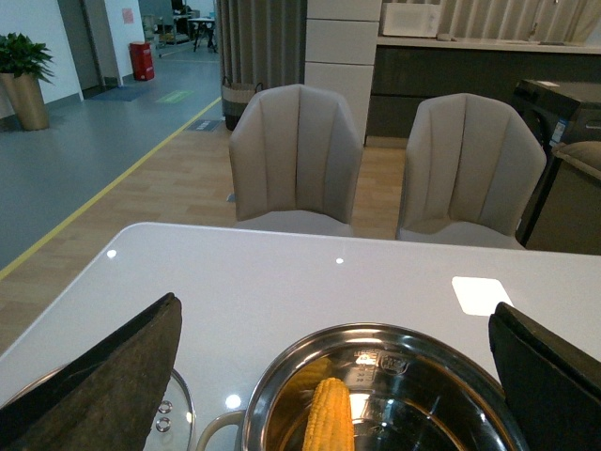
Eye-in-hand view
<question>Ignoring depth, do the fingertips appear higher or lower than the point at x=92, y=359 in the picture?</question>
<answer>Higher</answer>
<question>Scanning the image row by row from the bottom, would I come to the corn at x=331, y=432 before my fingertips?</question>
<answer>Yes</answer>
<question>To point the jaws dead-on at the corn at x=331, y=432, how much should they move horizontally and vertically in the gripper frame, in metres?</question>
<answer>Right: 0.02 m and down: 0.22 m</answer>
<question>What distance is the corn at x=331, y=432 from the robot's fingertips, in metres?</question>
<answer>Approximately 0.25 m</answer>
